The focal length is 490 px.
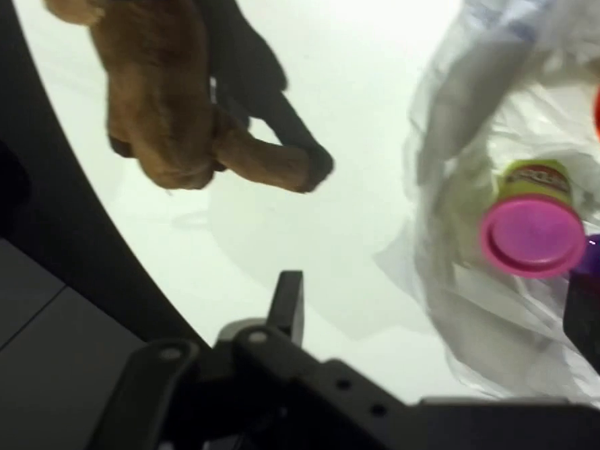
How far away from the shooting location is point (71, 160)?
5.418 feet

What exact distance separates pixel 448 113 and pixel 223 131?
0.127 m

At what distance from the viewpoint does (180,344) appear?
11.4cm

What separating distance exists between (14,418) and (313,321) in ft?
6.053

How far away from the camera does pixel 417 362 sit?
1.420 feet

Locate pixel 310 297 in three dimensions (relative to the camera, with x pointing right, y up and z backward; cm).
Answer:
(1.0, -6.3, -43.1)

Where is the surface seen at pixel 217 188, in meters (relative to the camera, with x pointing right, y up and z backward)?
(-0.063, 0.029, -0.391)

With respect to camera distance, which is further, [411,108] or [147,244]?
[147,244]

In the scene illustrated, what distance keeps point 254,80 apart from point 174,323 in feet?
6.220

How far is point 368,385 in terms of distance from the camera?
9.1 centimetres

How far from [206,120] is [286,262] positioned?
177 millimetres

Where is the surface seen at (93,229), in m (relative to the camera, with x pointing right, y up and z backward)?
(-0.742, -0.016, -1.859)

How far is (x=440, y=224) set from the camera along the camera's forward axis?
0.806ft

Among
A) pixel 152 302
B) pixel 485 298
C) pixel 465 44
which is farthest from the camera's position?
pixel 152 302

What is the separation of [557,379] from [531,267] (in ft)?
0.224

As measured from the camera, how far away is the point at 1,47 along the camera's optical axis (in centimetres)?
144.8

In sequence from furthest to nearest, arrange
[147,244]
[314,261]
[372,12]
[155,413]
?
[147,244], [314,261], [372,12], [155,413]

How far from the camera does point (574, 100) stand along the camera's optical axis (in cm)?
22.8

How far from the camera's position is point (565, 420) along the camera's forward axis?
87mm

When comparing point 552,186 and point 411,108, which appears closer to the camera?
point 552,186

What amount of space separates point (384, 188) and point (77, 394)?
2024mm

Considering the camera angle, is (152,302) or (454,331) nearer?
(454,331)

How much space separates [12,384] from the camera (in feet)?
6.276
